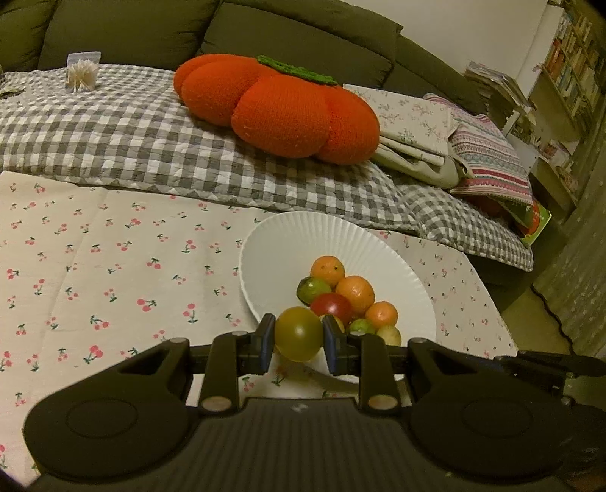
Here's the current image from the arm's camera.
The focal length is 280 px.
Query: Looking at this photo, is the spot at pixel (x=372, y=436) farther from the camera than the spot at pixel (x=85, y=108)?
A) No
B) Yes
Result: A)
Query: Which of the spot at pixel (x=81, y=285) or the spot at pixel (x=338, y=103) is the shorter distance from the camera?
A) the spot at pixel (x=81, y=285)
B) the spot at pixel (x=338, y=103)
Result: A)
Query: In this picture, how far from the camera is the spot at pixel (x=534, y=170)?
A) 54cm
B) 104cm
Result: B)
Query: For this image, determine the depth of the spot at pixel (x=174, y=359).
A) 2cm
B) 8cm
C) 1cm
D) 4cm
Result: B)
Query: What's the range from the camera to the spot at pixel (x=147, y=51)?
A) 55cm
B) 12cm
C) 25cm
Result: A)
